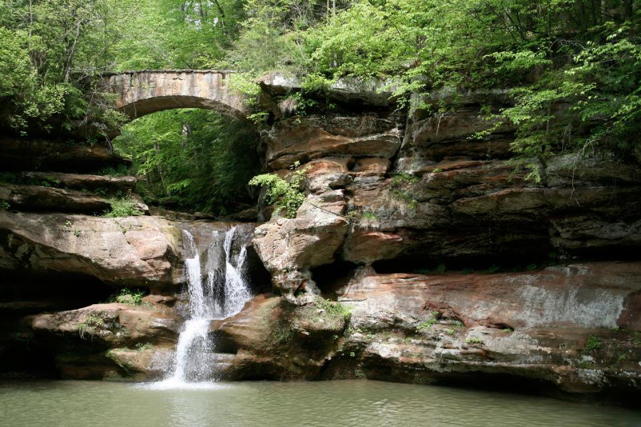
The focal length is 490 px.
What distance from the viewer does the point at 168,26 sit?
92.3ft

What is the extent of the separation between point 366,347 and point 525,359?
3747 millimetres

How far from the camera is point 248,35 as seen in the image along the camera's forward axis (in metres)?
17.5

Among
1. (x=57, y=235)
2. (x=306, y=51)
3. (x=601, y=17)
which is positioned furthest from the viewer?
(x=306, y=51)

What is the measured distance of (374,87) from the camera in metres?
15.2

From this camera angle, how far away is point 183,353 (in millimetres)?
12469

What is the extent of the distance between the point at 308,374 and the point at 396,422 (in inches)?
169

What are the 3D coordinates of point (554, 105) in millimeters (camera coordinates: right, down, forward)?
(5566, -2565, 11656)

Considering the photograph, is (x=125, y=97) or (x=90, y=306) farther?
(x=125, y=97)

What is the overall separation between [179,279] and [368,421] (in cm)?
782

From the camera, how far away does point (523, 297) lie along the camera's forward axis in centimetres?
1142

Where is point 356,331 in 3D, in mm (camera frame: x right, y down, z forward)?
(932, 3017, 12547)

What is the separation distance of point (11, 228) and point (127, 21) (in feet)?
26.7

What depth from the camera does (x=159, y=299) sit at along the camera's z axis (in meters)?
13.7

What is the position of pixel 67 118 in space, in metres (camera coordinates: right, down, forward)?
(-8.17, -3.07, 15.80)

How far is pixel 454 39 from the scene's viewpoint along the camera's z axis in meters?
13.1

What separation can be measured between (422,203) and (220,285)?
646 centimetres

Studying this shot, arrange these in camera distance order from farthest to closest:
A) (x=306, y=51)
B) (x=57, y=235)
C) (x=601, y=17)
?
(x=306, y=51) > (x=57, y=235) > (x=601, y=17)

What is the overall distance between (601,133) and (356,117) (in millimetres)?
7432

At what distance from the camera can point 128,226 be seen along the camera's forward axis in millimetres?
14375

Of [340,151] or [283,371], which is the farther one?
[340,151]

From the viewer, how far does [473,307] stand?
11898 mm

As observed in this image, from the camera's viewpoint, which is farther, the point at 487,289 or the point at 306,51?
the point at 306,51
